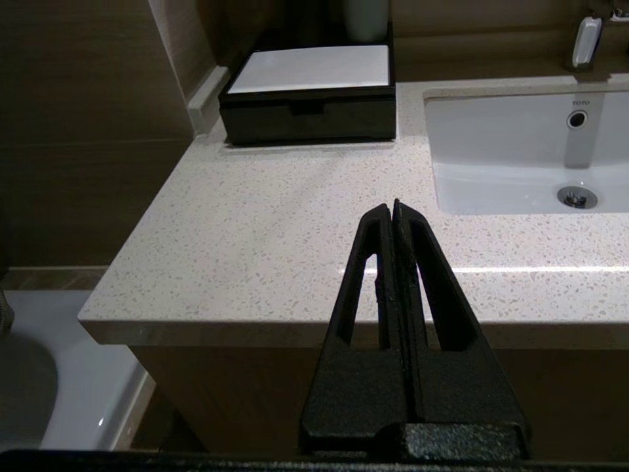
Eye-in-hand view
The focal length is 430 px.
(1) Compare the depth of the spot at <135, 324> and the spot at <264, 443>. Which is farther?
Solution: The spot at <264, 443>.
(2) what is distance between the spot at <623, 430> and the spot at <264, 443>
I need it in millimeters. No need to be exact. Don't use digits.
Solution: Four hundred thirty-one millimetres.
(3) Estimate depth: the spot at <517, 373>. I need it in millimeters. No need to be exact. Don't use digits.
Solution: Three hundred seventy-two millimetres.
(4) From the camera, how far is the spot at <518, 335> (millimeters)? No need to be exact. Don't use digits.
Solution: Three hundred twenty-five millimetres.
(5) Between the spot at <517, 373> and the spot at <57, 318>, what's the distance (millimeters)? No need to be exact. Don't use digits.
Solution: Six hundred sixty-eight millimetres.
